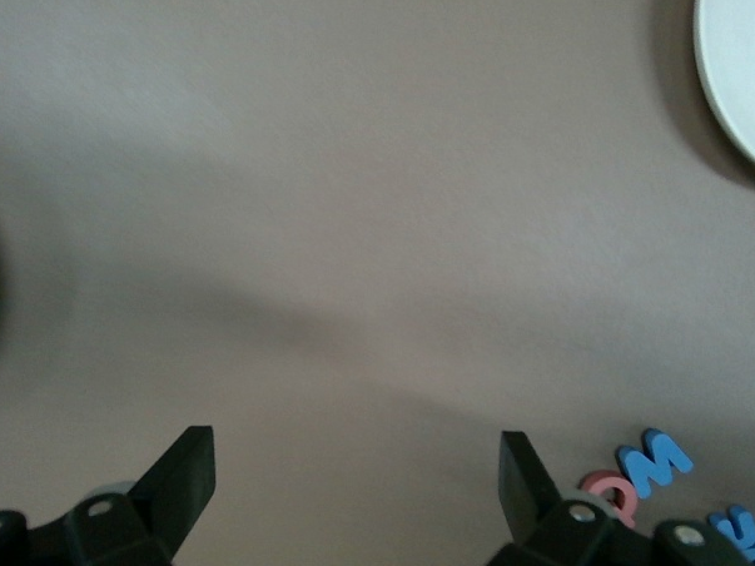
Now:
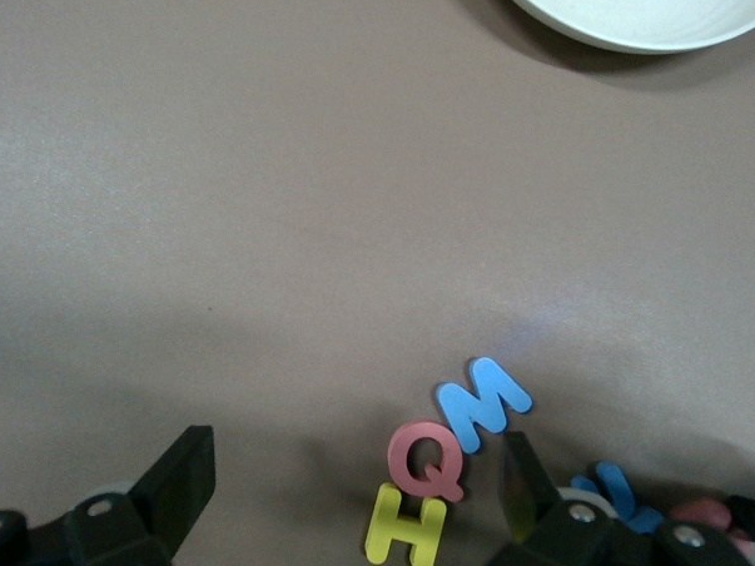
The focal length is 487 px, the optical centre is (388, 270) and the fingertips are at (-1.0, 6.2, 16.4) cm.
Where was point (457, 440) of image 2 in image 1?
[635, 489]
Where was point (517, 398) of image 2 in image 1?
[682, 463]
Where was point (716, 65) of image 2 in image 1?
out of view
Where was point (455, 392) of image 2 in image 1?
[636, 457]
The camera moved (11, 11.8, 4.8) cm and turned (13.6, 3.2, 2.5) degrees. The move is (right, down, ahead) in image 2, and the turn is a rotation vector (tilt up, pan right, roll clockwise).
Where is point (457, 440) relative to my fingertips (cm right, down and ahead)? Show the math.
Match in image 1: (635, 489)
Lens distortion: small
Without the rotation = (635, 489) rotated by (-13.6, -3.2, -2.5) degrees = (648, 626)
Parallax in x = 648 - 457 = 191 px
Pixels from centre = 648 - 388 = 260 px
Depth = (focal length * move right - pixels from centre * move ahead) / parallax = (487 * 11 - 260 * 4.8) / 191 = (5357 - 1248) / 191 = 4109 / 191 = 21.5 cm
Right of the camera = (x - centre x) * depth / focal length = (457 - 388) * 21.5 / 487 = 3.0 cm
Down from the camera = (y - centre y) * depth / focal length = (440 - 270) * 21.5 / 487 = 7.5 cm
Offset = (right, down, depth) - fingertips = (3.0, 7.5, 21.5) - (-1.0, 6.2, 16.4) = (4.0, 1.3, 5.1) cm
If I closed now, would that point be between the fingertips? no
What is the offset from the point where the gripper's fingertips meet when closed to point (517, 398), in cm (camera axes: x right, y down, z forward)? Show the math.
Match in image 1: (682, 463)
Lens distortion: small
Without the rotation = (682, 463) rotated by (-13.6, -3.2, -2.5) degrees = (693, 589)
Parallax in y = 589 - 398 = 191 px
Pixels from centre = 589 - 270 = 319 px
Depth = (focal length * move down - pixels from centre * move ahead) / parallax = (487 * 11.8 - 319 * 4.8) / 191 = (5746.6 - 1531.2) / 191 = 4215.4 / 191 = 22.1 cm
Right of the camera = (x - centre x) * depth / focal length = (517 - 388) * 22.1 / 487 = 5.9 cm
Down from the camera = (y - centre y) * depth / focal length = (398 - 270) * 22.1 / 487 = 5.8 cm
Offset = (right, down, depth) - fingertips = (5.9, 5.8, 22.1) - (-1.0, 6.2, 16.4) = (6.9, -0.4, 5.7) cm
If I closed now, would that point be between the fingertips? no
